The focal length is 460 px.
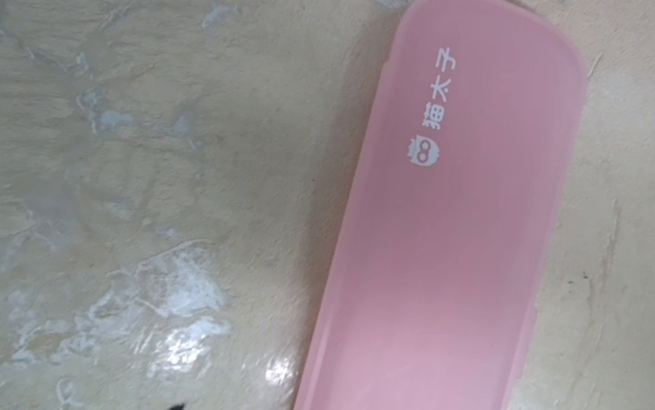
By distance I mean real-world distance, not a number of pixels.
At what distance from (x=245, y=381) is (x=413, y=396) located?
61mm

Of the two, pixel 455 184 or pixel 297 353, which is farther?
pixel 297 353

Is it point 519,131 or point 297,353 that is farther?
point 297,353

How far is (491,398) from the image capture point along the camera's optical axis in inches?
6.21

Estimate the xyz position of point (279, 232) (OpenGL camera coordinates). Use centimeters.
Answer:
(-1.5, -0.9, -17.2)

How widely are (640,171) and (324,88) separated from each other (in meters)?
0.134

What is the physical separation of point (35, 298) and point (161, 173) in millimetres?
54

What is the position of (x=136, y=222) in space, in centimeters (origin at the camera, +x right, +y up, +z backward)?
(-6.2, -0.5, -17.1)

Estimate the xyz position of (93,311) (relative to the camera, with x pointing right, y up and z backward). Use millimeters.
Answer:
(-75, -33, -173)

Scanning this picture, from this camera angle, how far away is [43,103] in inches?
6.61

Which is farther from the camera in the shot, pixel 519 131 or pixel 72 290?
pixel 72 290

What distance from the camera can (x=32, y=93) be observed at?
0.550ft

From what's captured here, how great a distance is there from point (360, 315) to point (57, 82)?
0.399 feet

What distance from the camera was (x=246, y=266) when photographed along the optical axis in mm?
173

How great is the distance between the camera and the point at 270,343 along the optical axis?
0.175 metres

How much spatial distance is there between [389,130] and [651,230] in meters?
0.122

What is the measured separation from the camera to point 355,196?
155mm

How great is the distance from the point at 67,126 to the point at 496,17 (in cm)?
14.7

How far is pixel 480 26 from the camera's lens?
14.6cm

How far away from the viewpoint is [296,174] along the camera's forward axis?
170mm

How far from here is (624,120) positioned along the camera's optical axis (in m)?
0.167
